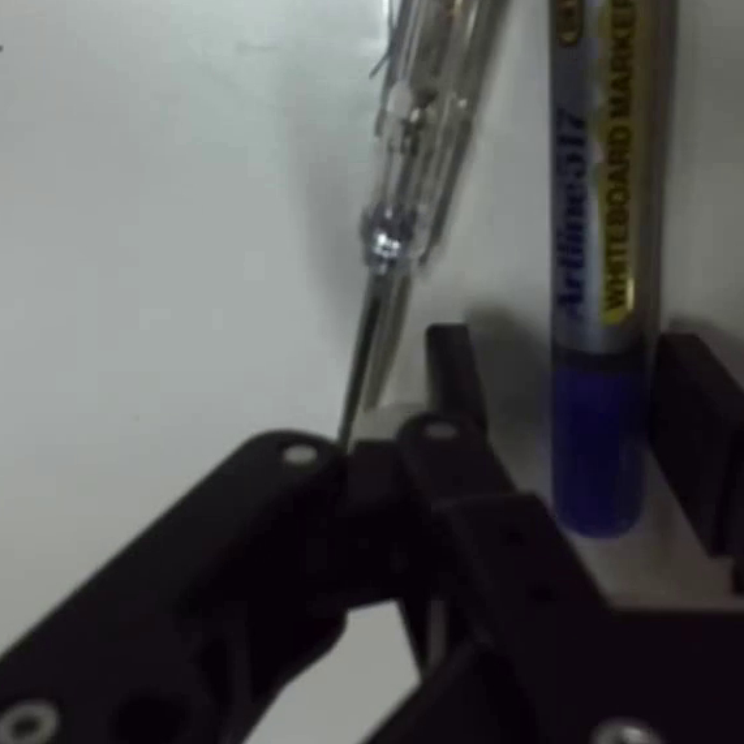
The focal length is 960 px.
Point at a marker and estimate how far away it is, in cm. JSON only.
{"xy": [613, 136], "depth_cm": 15.3}
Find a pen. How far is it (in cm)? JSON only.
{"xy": [435, 56], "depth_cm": 16.9}
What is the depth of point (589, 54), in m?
0.150
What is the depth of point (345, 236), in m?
0.190
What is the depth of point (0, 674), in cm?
8.3
